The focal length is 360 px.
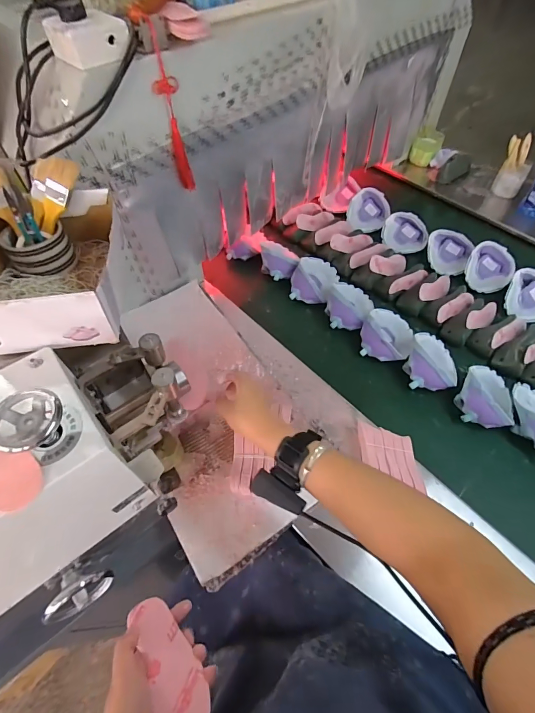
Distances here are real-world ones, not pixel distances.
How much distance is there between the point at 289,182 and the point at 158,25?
17.86 inches

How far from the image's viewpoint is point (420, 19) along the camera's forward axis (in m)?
0.93

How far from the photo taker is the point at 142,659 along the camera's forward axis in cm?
38.0

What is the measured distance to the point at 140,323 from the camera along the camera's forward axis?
780 millimetres

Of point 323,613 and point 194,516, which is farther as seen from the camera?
point 194,516

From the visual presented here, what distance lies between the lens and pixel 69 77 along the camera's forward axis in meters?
0.54

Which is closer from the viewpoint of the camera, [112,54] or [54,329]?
[54,329]

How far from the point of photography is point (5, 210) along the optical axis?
0.50 metres

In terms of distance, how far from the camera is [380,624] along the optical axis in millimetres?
487

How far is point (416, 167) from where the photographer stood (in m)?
1.29

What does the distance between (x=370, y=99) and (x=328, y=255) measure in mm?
419

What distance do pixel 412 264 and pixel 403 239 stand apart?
0.344 feet

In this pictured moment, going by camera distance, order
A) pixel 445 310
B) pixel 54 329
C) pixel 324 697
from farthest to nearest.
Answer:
pixel 445 310 > pixel 54 329 > pixel 324 697

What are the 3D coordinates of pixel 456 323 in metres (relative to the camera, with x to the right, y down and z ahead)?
(0.445, -0.077, 0.857)

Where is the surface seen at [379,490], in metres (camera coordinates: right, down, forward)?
(0.119, 0.142, 0.386)

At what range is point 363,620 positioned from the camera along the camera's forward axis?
491mm

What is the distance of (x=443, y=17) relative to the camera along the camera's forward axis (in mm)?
966

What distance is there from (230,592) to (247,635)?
3.48 inches

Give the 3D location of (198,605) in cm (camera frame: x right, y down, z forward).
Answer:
(-11.4, 41.2, 60.0)

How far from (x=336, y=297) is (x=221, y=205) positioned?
1.091 feet

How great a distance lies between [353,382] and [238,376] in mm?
349

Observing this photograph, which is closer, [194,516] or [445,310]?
[194,516]

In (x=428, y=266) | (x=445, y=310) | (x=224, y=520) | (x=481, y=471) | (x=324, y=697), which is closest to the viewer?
(x=324, y=697)
